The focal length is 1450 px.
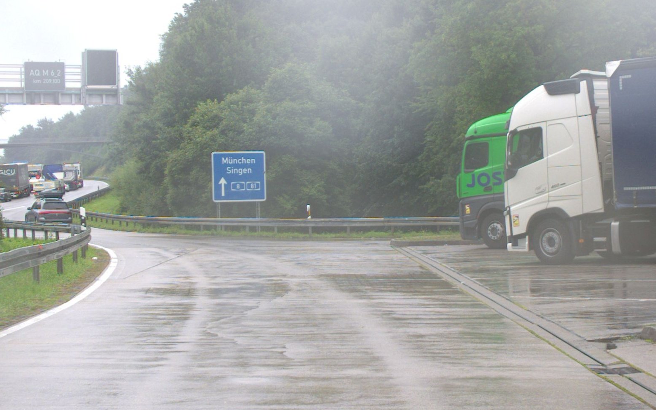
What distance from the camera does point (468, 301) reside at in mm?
21682

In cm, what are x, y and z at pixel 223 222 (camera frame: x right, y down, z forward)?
(-466, 76, 6425)

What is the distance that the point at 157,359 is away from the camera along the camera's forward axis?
13.6 metres

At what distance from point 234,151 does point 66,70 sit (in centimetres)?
1170

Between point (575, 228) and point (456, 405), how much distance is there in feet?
64.5

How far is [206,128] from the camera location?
2888 inches

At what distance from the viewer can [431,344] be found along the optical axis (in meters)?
15.3

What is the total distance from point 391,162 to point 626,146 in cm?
5130

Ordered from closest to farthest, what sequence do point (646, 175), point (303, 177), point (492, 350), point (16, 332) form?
point (492, 350)
point (16, 332)
point (646, 175)
point (303, 177)

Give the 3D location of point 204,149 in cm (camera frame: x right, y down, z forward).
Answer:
(-618, -276, 7219)

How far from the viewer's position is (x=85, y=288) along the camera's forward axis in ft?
79.9

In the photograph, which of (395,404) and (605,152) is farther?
(605,152)

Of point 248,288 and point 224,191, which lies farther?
point 224,191

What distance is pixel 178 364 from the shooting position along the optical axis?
13173mm

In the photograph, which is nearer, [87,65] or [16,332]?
[16,332]

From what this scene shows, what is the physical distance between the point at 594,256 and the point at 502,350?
1548 centimetres

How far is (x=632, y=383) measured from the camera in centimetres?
1206

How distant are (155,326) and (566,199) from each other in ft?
48.7

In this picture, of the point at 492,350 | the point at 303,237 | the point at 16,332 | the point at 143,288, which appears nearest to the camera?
the point at 492,350

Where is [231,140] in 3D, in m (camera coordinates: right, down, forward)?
(-4.78, -3.17, 71.28)

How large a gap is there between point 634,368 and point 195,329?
5.54 metres

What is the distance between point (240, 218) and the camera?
236 feet

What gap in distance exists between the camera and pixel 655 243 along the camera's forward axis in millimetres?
28664
